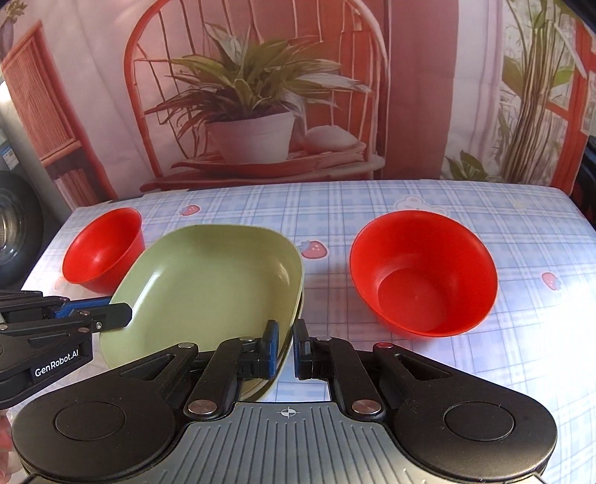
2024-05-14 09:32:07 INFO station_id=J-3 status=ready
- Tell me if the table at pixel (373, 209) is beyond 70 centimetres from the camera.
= No
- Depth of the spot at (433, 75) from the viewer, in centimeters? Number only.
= 31.0
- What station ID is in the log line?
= The station ID is J-3.
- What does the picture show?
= A robot gripper is at the edge of a green plate on a table with two red bowls.
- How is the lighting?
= Bright, with glare at the right
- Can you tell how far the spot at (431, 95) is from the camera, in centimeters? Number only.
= 33.7
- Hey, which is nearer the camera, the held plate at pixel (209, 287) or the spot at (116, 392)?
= spot at (116, 392)
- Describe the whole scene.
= A table with a blue and white checked cloth holds a green plate and two red bowls. Black gripper jaws reach in from the bottom, and another gripper labelled GenRobot.AI is at the left. Behind the table is a printed backdrop showing a potted plant on a chair.
